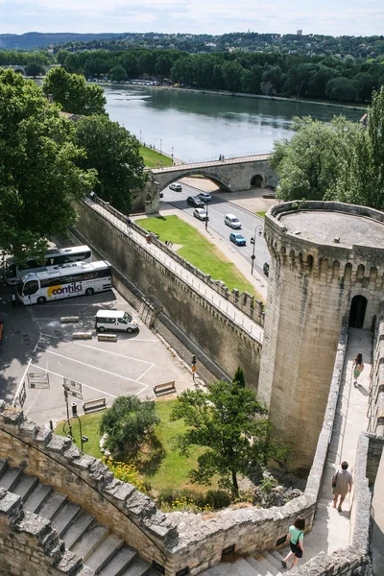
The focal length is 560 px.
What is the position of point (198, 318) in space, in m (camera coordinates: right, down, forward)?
(0.35, 1.69, 31.06)

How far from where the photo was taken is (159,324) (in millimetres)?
34969

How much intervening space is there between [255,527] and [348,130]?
42.3 m

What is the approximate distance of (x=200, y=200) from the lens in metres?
64.4

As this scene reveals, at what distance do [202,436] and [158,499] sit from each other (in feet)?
9.43

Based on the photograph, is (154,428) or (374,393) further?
(154,428)

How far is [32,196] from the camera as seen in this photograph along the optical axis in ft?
115

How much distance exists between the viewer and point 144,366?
31.0m

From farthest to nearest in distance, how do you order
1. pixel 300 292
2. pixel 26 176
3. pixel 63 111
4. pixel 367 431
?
pixel 63 111, pixel 26 176, pixel 300 292, pixel 367 431

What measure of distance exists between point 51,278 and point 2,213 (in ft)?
21.4

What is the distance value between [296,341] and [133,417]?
26.8ft

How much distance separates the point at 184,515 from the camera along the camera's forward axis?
12523mm

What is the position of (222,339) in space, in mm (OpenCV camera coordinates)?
(1561, 2651, 28734)

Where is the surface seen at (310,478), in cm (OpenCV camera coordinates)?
(287, 462, 1348)

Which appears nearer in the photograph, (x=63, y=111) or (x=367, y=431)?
(x=367, y=431)

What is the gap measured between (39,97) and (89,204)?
35.6 feet

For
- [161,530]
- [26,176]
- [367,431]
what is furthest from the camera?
[26,176]

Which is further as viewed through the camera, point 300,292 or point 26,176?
point 26,176

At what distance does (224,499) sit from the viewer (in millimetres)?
20672

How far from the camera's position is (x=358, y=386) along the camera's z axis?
17703 millimetres

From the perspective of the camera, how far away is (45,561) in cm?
977

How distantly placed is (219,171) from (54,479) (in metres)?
60.6

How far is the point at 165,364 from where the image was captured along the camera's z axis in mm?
31359
